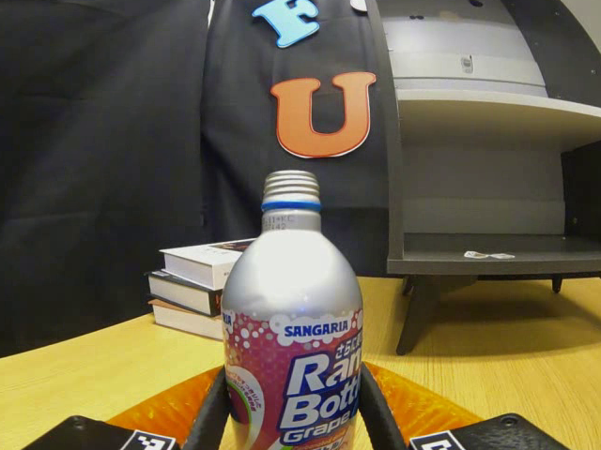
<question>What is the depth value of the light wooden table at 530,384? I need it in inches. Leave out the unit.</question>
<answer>7.9</answer>
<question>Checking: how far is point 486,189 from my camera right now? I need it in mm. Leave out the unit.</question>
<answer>458</answer>
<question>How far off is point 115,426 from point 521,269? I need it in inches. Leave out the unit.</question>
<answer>13.6</answer>
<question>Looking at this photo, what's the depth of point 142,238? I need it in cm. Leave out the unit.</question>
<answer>73.6</answer>
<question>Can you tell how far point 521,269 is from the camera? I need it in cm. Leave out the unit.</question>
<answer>24.7</answer>
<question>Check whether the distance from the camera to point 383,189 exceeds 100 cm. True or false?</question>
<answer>False.</answer>
